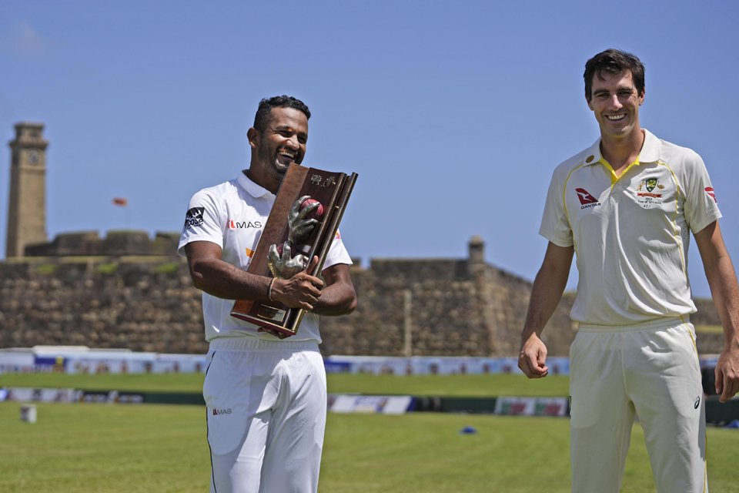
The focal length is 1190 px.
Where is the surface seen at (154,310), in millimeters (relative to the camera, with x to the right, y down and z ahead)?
(-8941, 2671, 49281)

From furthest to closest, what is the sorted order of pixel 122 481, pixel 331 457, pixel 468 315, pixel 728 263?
1. pixel 468 315
2. pixel 331 457
3. pixel 122 481
4. pixel 728 263

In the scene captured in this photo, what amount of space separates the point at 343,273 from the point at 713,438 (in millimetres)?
12869

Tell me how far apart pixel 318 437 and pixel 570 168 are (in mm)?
1639

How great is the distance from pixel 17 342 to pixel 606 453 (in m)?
48.4

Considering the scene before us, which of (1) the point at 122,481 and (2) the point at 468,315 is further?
(2) the point at 468,315

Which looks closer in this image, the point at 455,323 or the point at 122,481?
the point at 122,481

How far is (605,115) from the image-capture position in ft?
16.9

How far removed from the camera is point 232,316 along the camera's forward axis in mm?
5188

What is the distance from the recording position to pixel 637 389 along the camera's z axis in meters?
4.89

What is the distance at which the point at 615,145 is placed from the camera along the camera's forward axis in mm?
5184

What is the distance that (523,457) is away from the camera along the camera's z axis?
14867mm

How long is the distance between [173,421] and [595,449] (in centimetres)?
1821

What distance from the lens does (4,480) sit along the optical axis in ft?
38.1

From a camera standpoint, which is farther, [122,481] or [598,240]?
[122,481]

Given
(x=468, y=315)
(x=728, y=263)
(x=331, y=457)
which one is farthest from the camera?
(x=468, y=315)

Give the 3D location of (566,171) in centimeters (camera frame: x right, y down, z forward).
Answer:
(88, -34, 530)

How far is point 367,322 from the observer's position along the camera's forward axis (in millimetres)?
47312

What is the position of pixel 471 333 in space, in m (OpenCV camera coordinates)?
(3.97, 3.37, 46.12)

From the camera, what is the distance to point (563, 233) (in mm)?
5273

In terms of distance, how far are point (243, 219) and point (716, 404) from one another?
16691mm

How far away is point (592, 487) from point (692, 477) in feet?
1.37

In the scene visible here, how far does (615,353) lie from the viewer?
16.2ft
